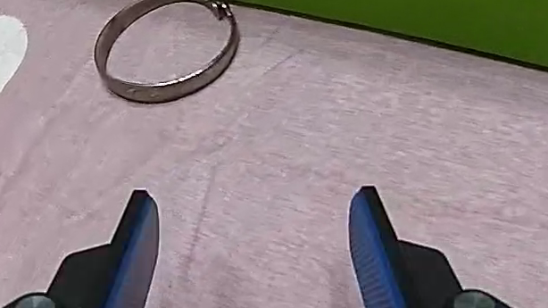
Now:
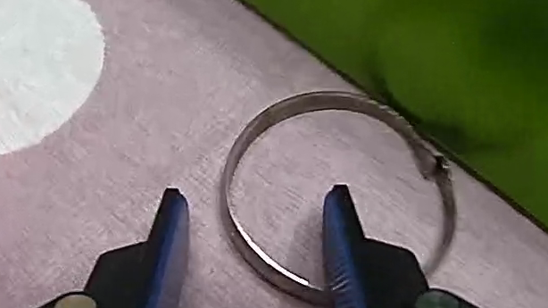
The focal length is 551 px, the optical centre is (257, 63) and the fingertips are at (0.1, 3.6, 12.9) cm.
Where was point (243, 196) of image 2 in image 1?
[112, 68]
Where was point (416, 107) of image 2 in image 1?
out of view
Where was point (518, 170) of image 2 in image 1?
out of view
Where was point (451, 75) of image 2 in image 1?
out of view
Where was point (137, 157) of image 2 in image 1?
[53, 75]
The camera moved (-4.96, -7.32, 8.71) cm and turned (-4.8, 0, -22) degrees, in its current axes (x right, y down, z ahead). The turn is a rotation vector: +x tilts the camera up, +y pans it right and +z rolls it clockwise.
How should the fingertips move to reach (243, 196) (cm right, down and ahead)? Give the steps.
In image 1: (112, 68)
Lens distortion: small
With the camera's turn undone = (112, 68) rotated by (4.8, 0, 22) degrees = (129, -32)
Disparity in y = -32 - 196 = -228 px
Pixels from centre = -32 - 63 = -95 px
Depth = (focal length * move down - pixels from centre * move ahead) / disparity = (551 * (-7.32) - (-95) * 8.71) / (-228) = (-4033.32 - (-827.45)) / (-228) = -3205.87 / (-228) = 14.1 cm
Right of the camera = (x - centre x) * depth / focal length = (243 - 257) * 14.1 / 551 = -0.4 cm
Down from the camera = (y - centre y) * depth / focal length = (196 - 63) * 14.1 / 551 = 3.4 cm
Offset = (right, down, depth) - fingertips = (-0.4, 3.4, 14.1) - (0.1, 3.6, 12.9) = (-0.5, -0.2, 1.2) cm
Between the fingers? maybe
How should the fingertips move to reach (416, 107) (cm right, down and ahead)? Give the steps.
In image 1: out of view, so can't triangulate
Depth by eye: about 14.5 cm
Right of the camera = (x - centre x) * depth / focal length = (416 - 257) * 14.5 / 551 = 4.2 cm
Down from the camera = (y - centre y) * depth / focal length = (107 - 63) * 14.5 / 551 = 1.2 cm
Offset = (right, down, depth) - fingertips = (4.2, 1.2, 14.5) - (0.1, 3.6, 12.9) = (4.1, -2.4, 1.6) cm
Between the fingers? no
